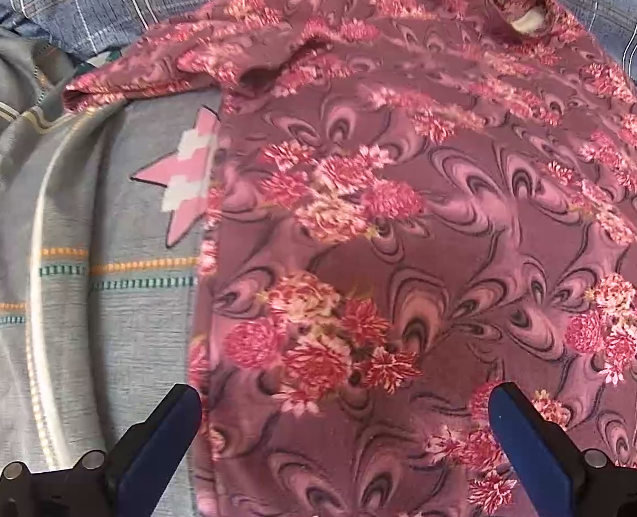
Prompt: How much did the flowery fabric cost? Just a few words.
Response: Can't tell from the photo.

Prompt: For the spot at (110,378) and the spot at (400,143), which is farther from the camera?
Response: The spot at (400,143) is further away.

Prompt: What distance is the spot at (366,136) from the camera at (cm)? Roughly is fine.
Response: Depth: 17 cm.

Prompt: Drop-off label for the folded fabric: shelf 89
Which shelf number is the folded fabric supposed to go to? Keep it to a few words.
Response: Shelf 89

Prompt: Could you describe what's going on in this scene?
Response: A mauve-pink fabric printed with flower clusters and dark swirls is spread over a grey cloth with orange, green and white stripes. Some blue fabric shows along the top edge. Two dark gripper fingers reach in from the bottom corners.

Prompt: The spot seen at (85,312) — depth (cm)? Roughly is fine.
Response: I'd say 14 cm.

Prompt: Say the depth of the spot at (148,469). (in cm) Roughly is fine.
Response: 6 cm from the camera.

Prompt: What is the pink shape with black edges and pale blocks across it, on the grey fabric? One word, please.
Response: Star

